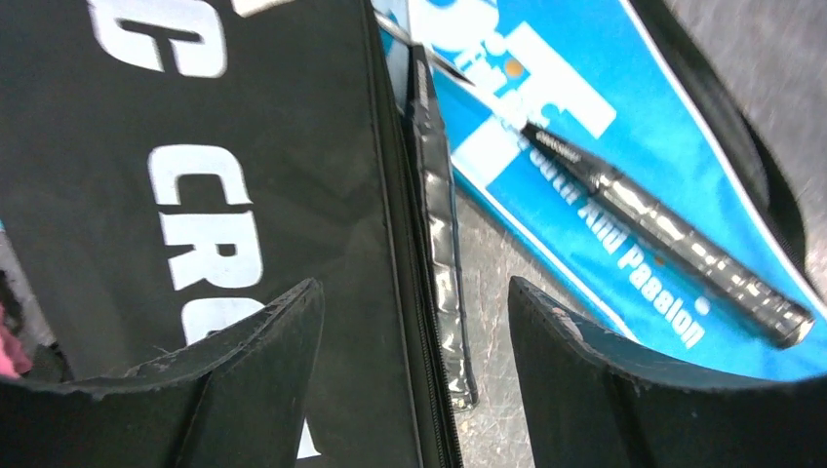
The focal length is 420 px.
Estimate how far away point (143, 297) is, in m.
0.22
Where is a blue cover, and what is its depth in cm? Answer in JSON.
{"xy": [561, 56], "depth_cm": 26.2}
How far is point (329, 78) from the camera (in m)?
0.23
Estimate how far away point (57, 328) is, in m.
0.21
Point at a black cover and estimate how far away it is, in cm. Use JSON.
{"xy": [262, 87], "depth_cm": 22.6}
